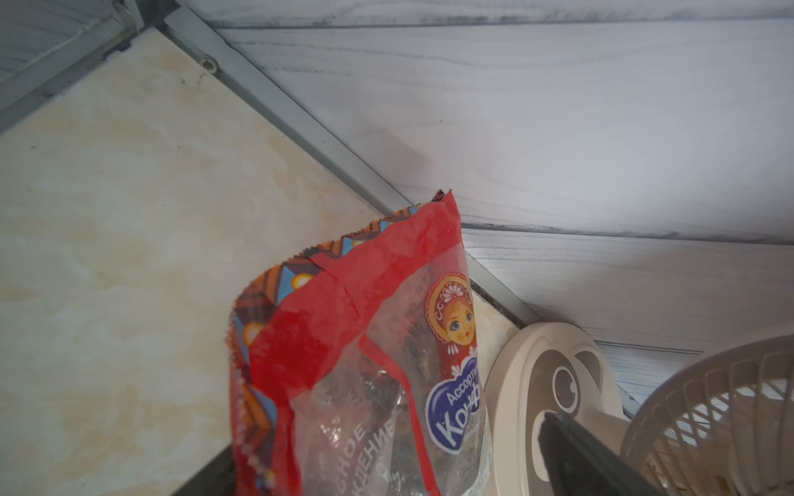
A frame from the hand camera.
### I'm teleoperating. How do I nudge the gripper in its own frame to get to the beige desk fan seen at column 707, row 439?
Move 16.7cm to the right, 6.5cm down and 2.9cm forward.

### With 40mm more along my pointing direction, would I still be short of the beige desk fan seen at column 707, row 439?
no

